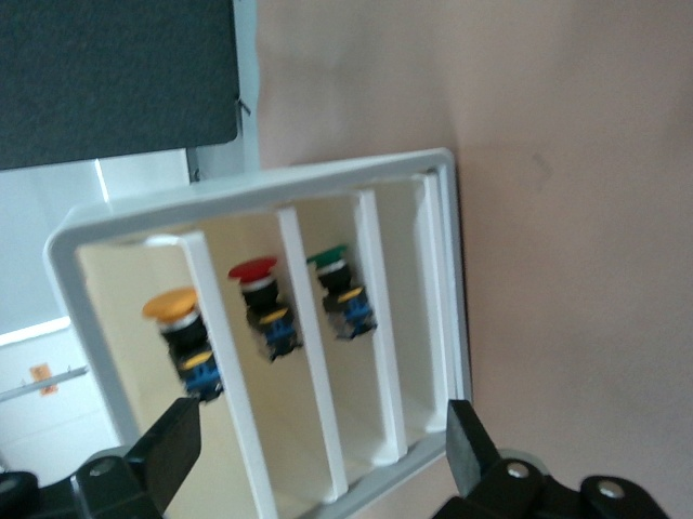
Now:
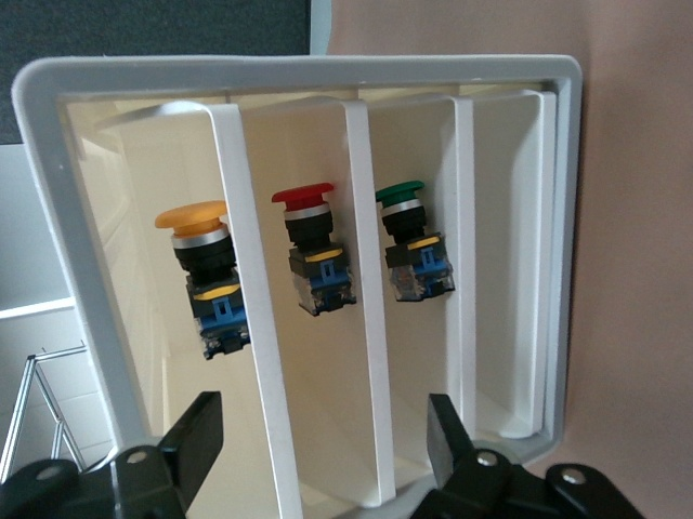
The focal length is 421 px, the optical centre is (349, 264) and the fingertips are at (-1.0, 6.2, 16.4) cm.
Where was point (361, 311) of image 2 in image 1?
[306, 355]
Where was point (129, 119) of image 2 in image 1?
[123, 247]
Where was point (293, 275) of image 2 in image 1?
[252, 331]
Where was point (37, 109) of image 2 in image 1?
[61, 260]
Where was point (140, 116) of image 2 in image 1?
[131, 244]
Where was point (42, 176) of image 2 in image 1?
[68, 304]
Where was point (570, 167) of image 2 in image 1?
[452, 226]
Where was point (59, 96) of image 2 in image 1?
[75, 248]
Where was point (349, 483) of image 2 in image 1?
[310, 486]
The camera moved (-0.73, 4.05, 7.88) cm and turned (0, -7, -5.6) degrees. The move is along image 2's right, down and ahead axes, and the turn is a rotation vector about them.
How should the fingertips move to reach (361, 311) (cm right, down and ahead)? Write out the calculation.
In image 1: (306, 355)
Lens distortion: small
Without the rotation = (306, 355) rotated by (0, 7, 5.6) degrees = (349, 352)
Disparity in y = 352 - 311 = 41 px
Pixels from centre = 352 - 264 = 88 px
Depth = (focal length * move down - pixels from centre * move ahead) / disparity = (421 * 4.05 - 88 * 7.88) / 41 = (1705.05 - 693.44) / 41 = 1011.61 / 41 = 24.7 cm
Right of the camera = (x - centre x) * depth / focal length = (361 - 349) * 24.7 / 421 = 0.7 cm
Down from the camera = (y - centre y) * depth / focal length = (311 - 264) * 24.7 / 421 = 2.8 cm
Offset = (right, down, depth) - fingertips = (0.7, 2.8, 24.7) - (-1.0, 6.2, 16.4) = (1.7, -3.4, 8.3) cm
Between the fingers? no
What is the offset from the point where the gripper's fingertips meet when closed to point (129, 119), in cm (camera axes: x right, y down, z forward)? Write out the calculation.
In image 1: (123, 247)
Lens distortion: small
Without the rotation = (123, 247) rotated by (0, 7, 5.6) degrees = (188, 230)
Disparity in y = 230 - 119 = 111 px
Pixels from centre = 230 - 264 = -34 px
Depth = (focal length * move down - pixels from centre * move ahead) / disparity = (421 * 4.05 - (-34) * 7.88) / 111 = (1705.05 - (-267.92)) / 111 = 1972.97 / 111 = 17.8 cm
Right of the camera = (x - centre x) * depth / focal length = (129 - 349) * 17.8 / 421 = -9.3 cm
Down from the camera = (y - centre y) * depth / focal length = (119 - 264) * 17.8 / 421 = -6.1 cm
Offset = (right, down, depth) - fingertips = (-9.3, -6.1, 17.8) - (-1.0, 6.2, 16.4) = (-8.3, -12.3, 1.4) cm
Between the fingers? no
